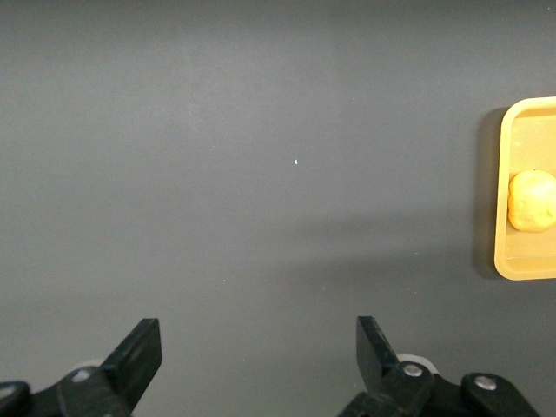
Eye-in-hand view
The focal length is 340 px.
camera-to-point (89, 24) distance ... 468 mm
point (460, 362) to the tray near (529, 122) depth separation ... 77 mm
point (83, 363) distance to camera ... 569 mm
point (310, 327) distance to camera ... 551 mm
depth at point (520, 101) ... 479 mm
